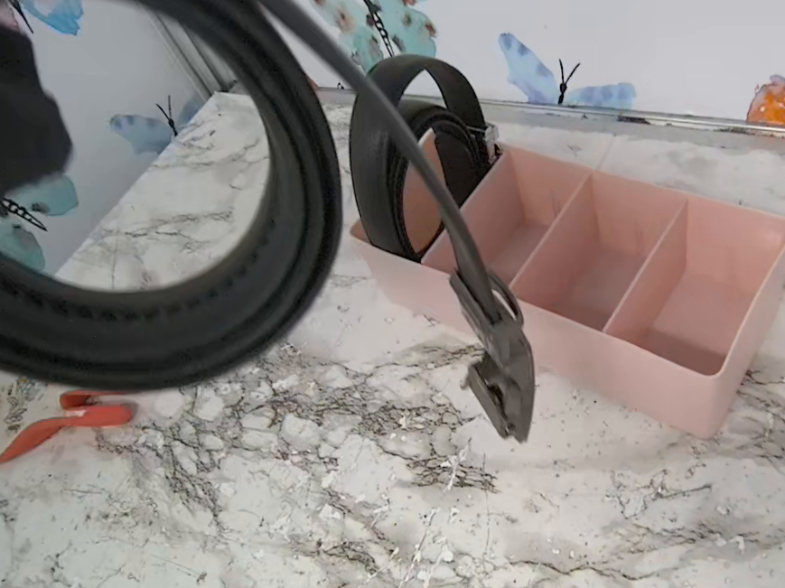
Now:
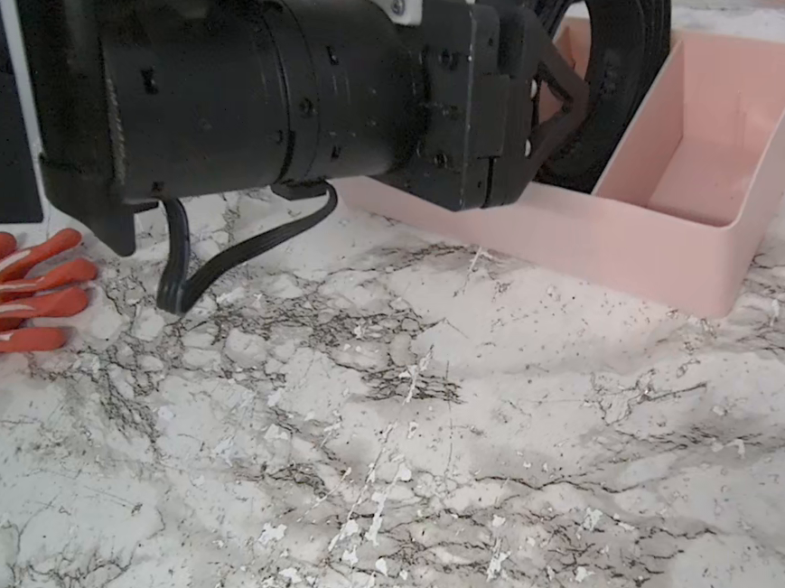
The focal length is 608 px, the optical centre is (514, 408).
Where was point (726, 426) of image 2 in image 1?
[728, 524]
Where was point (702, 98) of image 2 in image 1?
[701, 245]
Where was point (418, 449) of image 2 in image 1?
[459, 533]
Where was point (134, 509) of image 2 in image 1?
[199, 578]
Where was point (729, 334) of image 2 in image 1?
[730, 441]
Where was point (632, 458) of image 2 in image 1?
[648, 549]
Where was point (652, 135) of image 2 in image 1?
[665, 268]
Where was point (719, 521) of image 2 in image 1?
out of view
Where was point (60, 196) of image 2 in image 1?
moved
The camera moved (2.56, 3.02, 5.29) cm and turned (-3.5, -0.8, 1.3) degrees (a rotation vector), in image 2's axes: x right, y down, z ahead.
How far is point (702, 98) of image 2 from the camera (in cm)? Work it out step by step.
In image 1: (701, 245)
Lens distortion: small, but non-square pixels can throw off triangulation
Depth by eye: about 35.1 cm
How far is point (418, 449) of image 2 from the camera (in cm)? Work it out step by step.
In image 1: (459, 533)
Lens distortion: small, but non-square pixels can throw off triangulation
Depth by eye: about 34.3 cm
